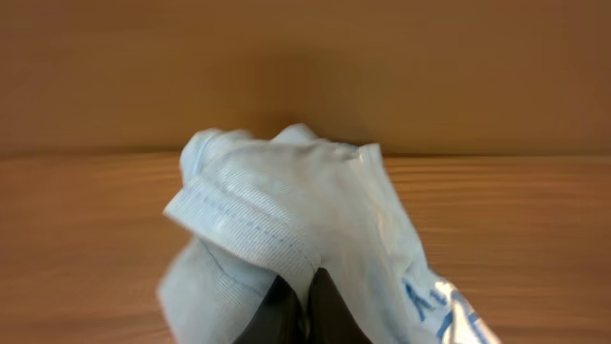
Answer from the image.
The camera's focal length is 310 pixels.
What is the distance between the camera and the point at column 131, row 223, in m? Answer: 0.297 m.
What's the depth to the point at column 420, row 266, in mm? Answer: 268 mm.
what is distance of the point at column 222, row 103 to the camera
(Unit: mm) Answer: 275 mm.
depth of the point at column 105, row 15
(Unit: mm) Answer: 193 mm.
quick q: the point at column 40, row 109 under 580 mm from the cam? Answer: Yes.
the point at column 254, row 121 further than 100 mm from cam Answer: Yes.
